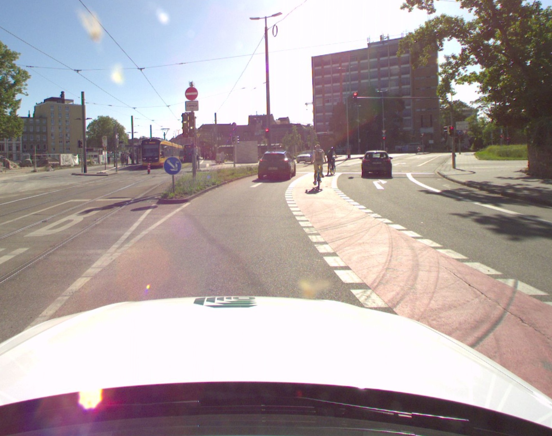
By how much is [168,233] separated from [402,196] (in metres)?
8.76

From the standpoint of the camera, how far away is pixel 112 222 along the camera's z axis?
8198 mm

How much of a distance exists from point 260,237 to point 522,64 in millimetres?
21303

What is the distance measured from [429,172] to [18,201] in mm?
22837

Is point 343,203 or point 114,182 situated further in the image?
point 114,182

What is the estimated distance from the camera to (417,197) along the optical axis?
13.3 meters

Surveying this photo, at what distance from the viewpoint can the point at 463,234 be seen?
25.3ft

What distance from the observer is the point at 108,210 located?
10.0 metres

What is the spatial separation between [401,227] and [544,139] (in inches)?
552

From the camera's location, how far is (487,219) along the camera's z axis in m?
9.36

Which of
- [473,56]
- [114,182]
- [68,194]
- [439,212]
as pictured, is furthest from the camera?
[473,56]

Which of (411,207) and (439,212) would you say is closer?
(439,212)

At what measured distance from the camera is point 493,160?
117 ft

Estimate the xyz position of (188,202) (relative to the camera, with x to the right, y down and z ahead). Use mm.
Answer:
(-2769, -474, 11383)

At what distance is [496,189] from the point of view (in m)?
15.0

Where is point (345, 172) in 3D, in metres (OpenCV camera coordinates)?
(4.49, -3.15, 26.30)

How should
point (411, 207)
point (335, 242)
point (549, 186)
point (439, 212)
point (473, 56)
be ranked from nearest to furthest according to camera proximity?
point (335, 242) → point (439, 212) → point (411, 207) → point (549, 186) → point (473, 56)

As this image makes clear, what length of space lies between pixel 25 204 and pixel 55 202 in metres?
0.93

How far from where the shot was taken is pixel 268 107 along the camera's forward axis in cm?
2896

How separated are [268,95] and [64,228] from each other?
935 inches

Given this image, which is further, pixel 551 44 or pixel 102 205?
pixel 551 44

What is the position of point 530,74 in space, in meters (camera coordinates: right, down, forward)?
(13.26, -7.67, 21.29)

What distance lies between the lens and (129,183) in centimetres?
1953
